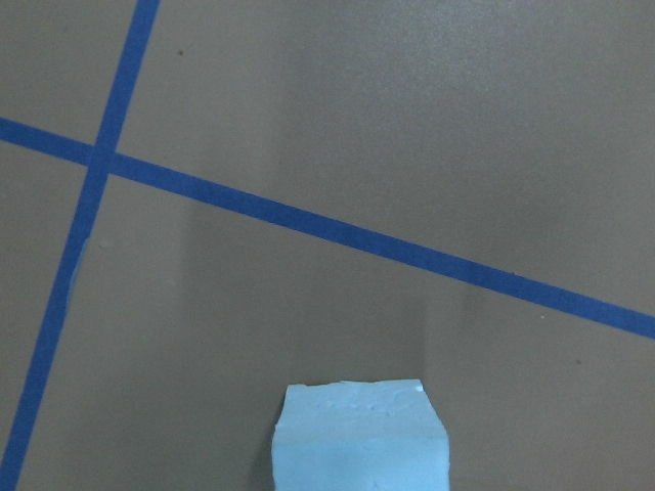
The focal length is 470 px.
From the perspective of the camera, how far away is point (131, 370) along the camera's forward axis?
216 mm

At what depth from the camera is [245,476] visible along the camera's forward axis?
21.8cm

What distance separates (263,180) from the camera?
0.211 metres

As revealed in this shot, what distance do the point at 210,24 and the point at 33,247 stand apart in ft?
0.420

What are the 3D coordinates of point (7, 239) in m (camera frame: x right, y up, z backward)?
(-0.145, 0.002, -0.213)

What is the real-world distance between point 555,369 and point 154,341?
7.21 inches

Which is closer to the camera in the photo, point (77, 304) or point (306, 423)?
point (306, 423)

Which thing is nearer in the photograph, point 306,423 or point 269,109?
point 306,423

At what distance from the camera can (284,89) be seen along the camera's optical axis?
0.687 feet

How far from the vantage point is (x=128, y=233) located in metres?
0.213

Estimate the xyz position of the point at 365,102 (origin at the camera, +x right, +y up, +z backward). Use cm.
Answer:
(1.7, 6.3, -20.9)

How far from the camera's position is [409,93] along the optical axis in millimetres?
209

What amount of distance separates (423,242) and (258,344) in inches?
3.45

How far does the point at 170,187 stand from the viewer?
0.694ft

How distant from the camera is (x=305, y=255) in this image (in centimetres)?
21.3

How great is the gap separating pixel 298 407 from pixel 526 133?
0.154 m

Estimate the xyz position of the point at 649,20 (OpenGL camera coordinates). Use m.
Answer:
(0.142, 0.098, -0.207)

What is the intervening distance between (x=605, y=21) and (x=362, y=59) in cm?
10.8

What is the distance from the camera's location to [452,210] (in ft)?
0.693

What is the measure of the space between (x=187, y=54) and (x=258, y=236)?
3.40 inches
